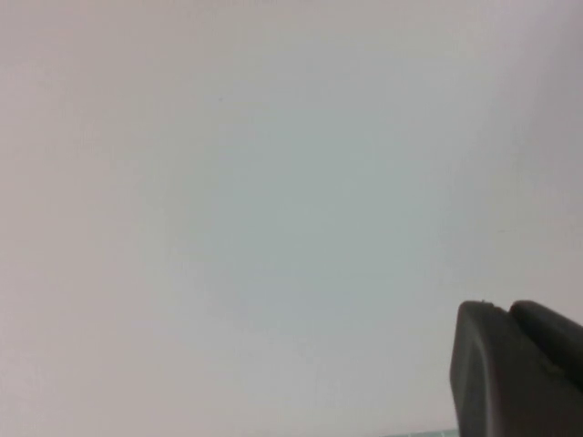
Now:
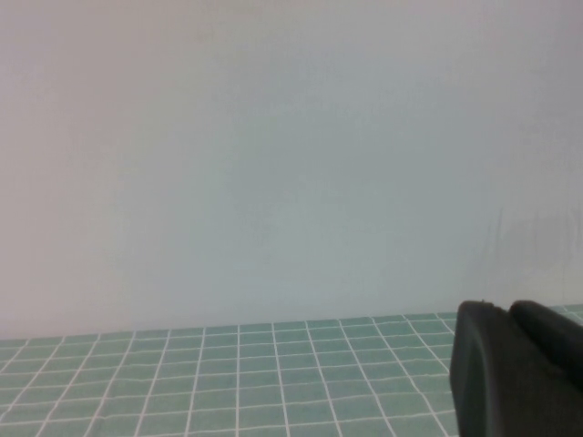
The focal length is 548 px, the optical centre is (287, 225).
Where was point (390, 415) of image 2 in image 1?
out of view
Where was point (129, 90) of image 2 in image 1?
[100, 223]
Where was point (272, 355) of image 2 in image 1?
out of view
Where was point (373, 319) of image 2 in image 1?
out of view
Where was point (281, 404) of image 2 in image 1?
out of view
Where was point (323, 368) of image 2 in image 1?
out of view
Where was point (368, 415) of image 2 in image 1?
out of view
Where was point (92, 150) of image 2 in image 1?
[61, 282]
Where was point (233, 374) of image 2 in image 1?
out of view
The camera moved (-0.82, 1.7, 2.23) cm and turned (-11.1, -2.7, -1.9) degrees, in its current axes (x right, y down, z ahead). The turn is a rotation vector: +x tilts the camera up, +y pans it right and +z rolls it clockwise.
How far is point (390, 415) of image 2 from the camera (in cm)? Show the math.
Match in image 1: out of view, so can't triangulate
Depth ≈ 49.5 cm
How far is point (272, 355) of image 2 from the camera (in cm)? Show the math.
Match in image 1: out of view, so can't triangulate
Depth ≈ 63.1 cm
